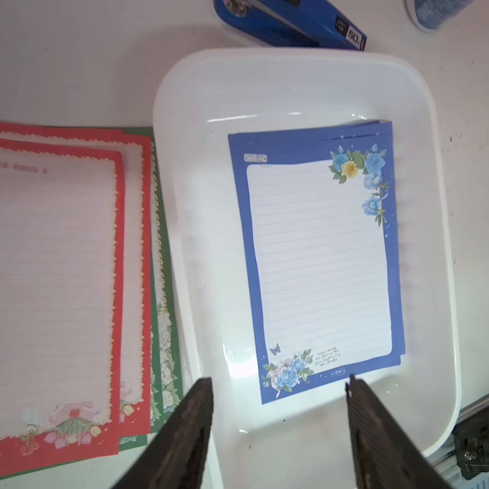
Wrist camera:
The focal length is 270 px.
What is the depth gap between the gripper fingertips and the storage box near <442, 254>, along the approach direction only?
Approx. 19.1cm
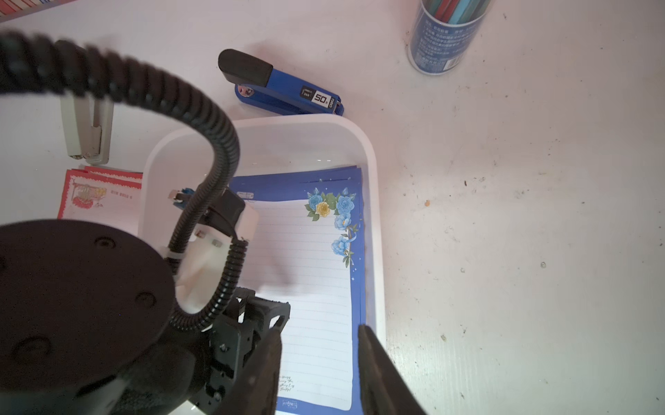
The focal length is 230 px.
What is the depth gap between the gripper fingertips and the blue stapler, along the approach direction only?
Approx. 23.6cm
